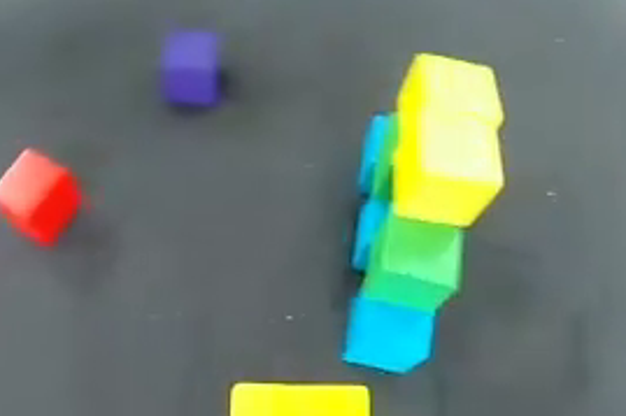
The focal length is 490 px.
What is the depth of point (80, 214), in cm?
22.7
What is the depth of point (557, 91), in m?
0.32
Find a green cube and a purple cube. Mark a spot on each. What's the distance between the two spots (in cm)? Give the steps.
Green cube: at (417, 254), depth ≈ 17.6 cm
Purple cube: at (189, 63), depth ≈ 23.8 cm
Gap across the image ≈ 14.4 cm
Depth gap = 23.8 - 17.6 = 6.2 cm
Total distance = √(gap across the image² + depth gap²) = √(14.4² + 6.2²) = 15.7 cm
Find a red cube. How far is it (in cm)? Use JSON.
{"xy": [38, 196], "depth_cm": 19.6}
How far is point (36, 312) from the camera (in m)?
0.20
